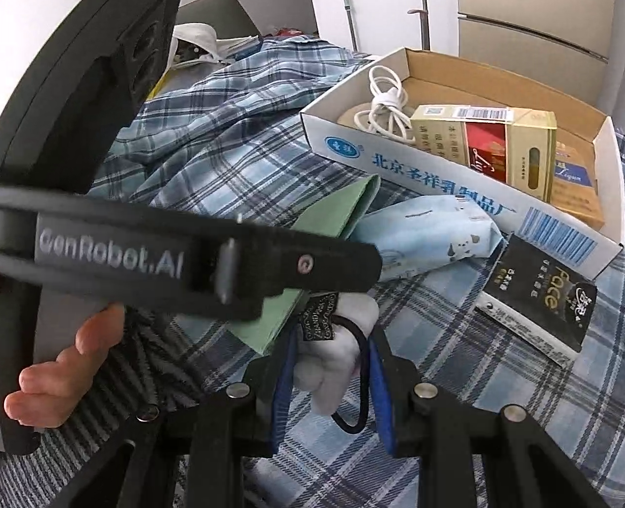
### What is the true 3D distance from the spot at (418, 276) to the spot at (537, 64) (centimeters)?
approx. 100.9 centimeters

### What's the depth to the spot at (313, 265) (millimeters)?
approx. 92 millimeters

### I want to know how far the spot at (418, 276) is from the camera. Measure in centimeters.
approx. 16.2 centimeters

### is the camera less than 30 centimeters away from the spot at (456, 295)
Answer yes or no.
yes

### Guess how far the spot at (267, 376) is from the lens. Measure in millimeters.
approx. 88 millimeters

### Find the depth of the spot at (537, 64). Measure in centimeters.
approx. 61.7 centimeters

